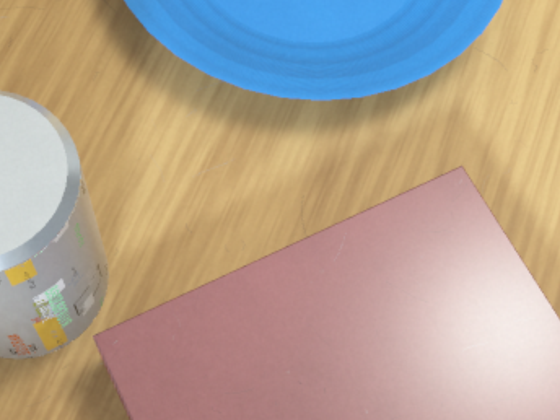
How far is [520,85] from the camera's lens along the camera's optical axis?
0.527 meters

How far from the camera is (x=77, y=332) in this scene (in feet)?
1.485

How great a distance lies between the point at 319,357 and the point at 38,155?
0.140m

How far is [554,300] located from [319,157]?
0.129m

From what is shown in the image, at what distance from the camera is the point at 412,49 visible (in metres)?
0.513

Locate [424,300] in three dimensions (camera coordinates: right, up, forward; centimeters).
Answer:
(6.1, -3.8, 44.0)

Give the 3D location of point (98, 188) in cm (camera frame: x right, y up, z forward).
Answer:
(-8.5, 1.0, 49.2)

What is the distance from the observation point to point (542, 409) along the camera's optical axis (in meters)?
0.423

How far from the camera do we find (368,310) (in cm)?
43.7

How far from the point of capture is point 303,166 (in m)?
0.502

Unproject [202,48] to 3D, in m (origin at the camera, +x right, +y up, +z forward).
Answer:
(-0.037, 0.078, 0.504)

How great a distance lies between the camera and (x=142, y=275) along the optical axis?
47.5 cm

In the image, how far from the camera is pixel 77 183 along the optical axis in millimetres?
375

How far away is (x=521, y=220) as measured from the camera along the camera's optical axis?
1.627 feet
